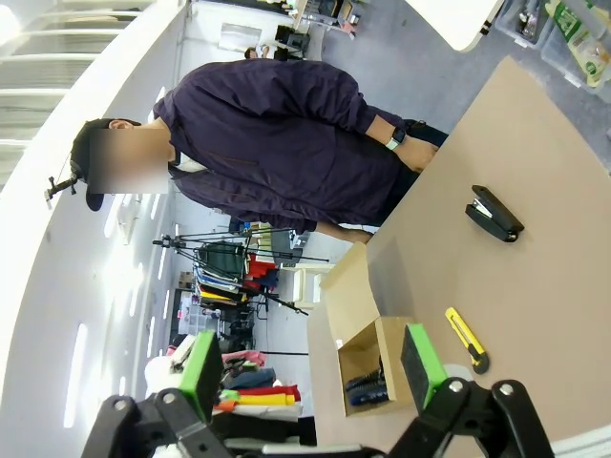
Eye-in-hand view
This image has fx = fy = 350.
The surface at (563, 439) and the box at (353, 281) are 58.9 centimeters apart.
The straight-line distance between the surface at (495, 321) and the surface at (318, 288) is 284.0 centimeters.
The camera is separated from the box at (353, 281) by 82.7 centimeters.
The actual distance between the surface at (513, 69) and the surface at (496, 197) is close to 23.7 centimeters.
